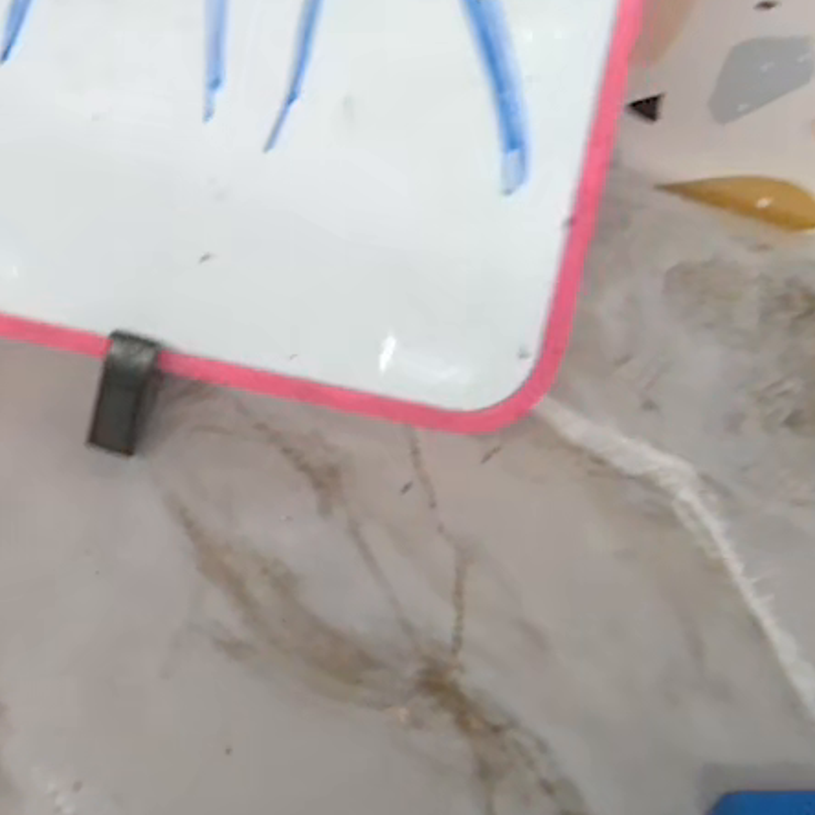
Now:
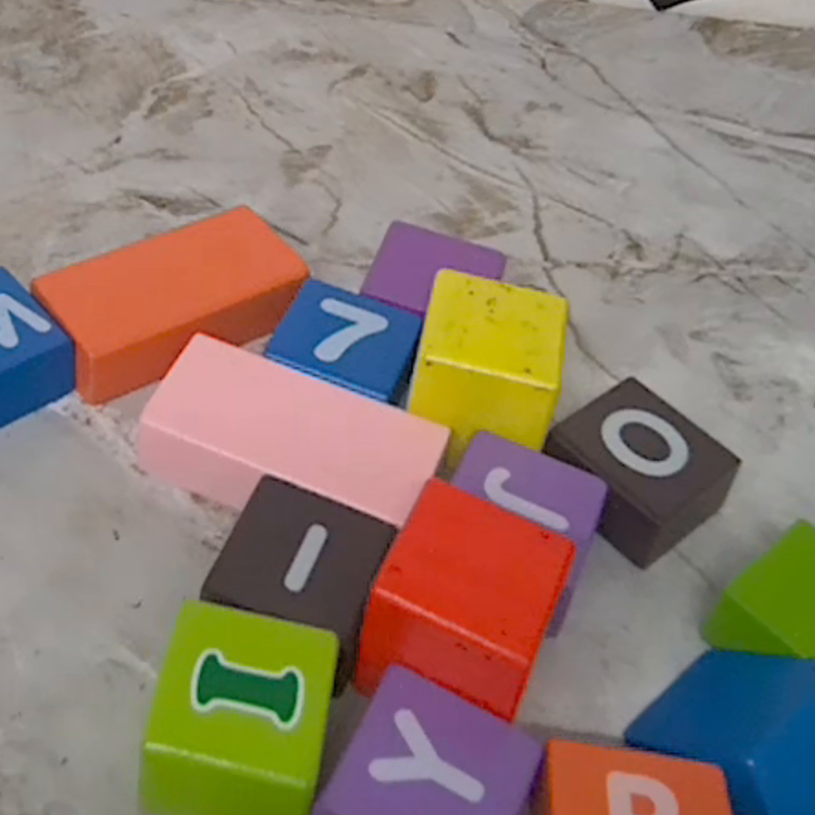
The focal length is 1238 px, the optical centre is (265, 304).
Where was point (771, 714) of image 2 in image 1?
out of view
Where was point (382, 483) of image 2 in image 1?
out of view
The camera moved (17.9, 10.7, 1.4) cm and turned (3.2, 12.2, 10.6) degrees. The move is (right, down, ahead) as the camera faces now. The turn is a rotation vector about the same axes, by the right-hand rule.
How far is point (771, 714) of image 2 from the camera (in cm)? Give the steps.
In image 1: out of view, so can't triangulate
Depth ≈ 21.2 cm
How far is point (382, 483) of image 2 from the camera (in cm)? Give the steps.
In image 1: out of view, so can't triangulate
Depth ≈ 24.7 cm
